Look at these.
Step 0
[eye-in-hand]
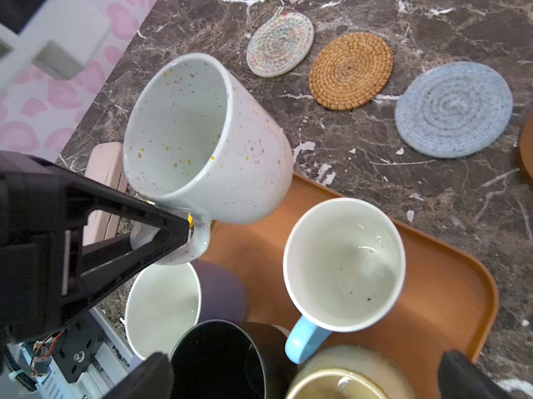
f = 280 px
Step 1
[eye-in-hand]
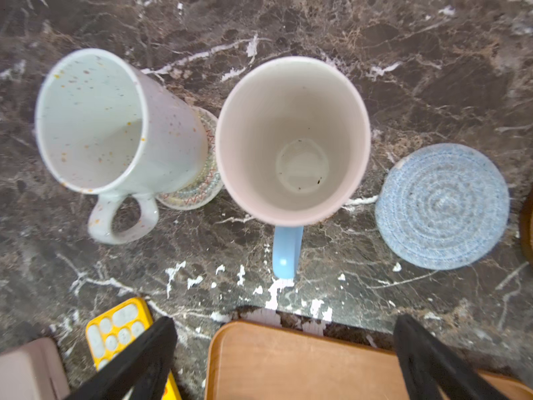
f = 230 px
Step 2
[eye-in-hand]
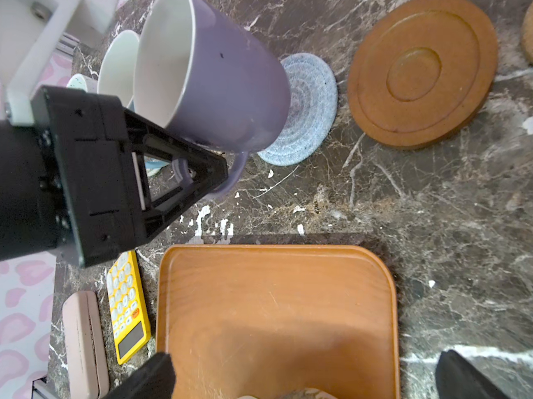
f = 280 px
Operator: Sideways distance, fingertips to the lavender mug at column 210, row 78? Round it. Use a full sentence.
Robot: With respect to the gripper tips, the lateral displacement of the lavender mug at column 210, row 78 is 5 centimeters left.
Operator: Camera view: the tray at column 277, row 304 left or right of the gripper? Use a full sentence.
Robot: For alignment with the tray at column 277, row 304, the direction of travel is left.
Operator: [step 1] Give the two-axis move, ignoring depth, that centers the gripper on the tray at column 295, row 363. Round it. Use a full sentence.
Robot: To face the tray at column 295, row 363 head-on, the hand should translate 1 centimeter right and 15 centimeters down.
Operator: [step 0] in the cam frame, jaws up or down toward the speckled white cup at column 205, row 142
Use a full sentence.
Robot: Judging by the wrist camera, the tool tip reaches alignment with the speckled white cup at column 205, row 142 by moving up.
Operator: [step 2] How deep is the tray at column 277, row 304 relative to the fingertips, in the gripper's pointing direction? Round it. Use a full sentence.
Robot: The along-axis distance from the fingertips to the tray at column 277, row 304 works out to 14 centimeters.
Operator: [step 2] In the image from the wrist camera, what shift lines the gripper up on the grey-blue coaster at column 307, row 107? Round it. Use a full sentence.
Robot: The sideways and vertical offset from the gripper's axis to the grey-blue coaster at column 307, row 107 is 1 centimeter right and 5 centimeters up.
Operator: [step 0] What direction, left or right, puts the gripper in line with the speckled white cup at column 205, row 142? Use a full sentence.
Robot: Relative to the gripper, the speckled white cup at column 205, row 142 is on the left.
